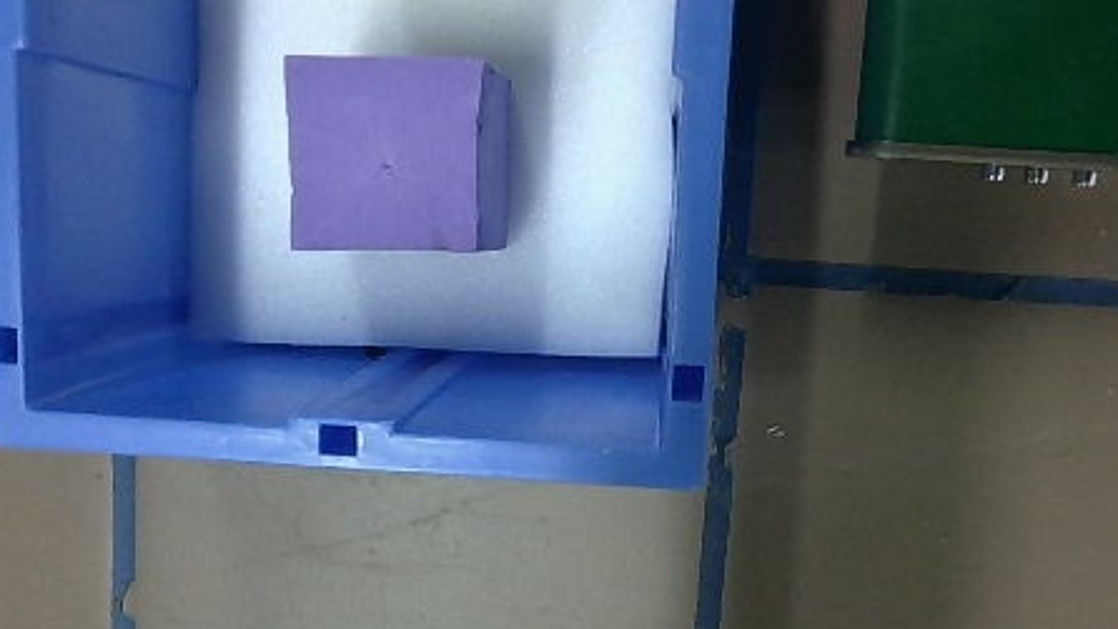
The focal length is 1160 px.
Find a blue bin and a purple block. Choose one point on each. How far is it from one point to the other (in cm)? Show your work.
Blue bin: pixel (99, 367), depth: about 36.4 cm
Purple block: pixel (399, 141), depth: about 35.1 cm
Gap across the image: about 11.8 cm
Depth gap = 36.4 - 35.1 = 1.3 cm
Total distance = sqrt(gap across the image^2 + depth gap^2) = sqrt(11.8^2 + 1.3^2) = 11.9 cm
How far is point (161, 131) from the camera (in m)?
0.395
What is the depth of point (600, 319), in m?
0.415
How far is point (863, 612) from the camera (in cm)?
46.0
